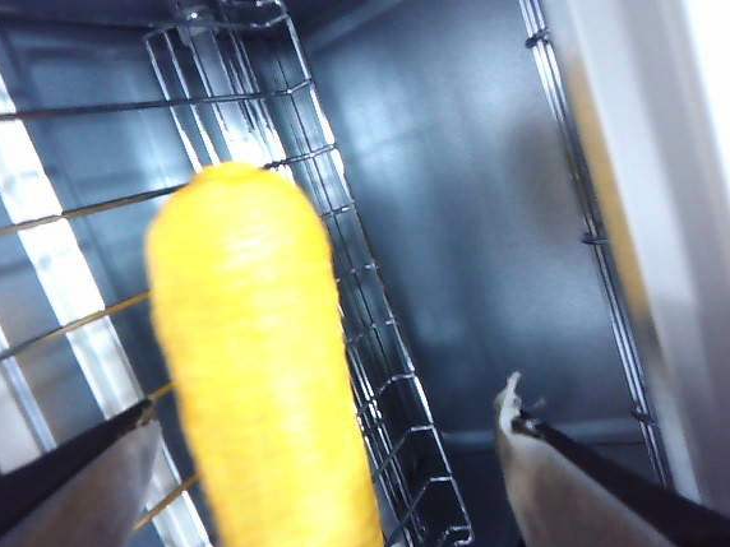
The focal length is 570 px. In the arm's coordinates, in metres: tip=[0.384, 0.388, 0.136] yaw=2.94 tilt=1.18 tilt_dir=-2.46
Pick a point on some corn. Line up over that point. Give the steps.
Corn: at (258, 408)
Where the gripper would land: (331, 415)
Offset right in the image: about -0.024 m
Offset up in the image: about -0.004 m
Image right, in the arm's axes = (cos(yaw), sin(yaw)) = (cos(2.94), sin(2.94)) = (-0.980, 0.200)
Image up, in the arm's axes = (-sin(yaw), cos(yaw)) = (-0.200, -0.980)
Move = offset right * image right + offset up * image up = -0.024 * (-0.980, 0.200) + (-0.004) * (-0.200, -0.980) = (0.024, -0.001) m
Goal = tip + move = (0.384, 0.388) + (0.024, -0.001) = (0.408, 0.387) m
Distance to move = sqrt(0.024^2 + (-0.001)^2) = 0.024 m
Lined up already (within 0.02 m)? 0.024 >= 0.02, so no
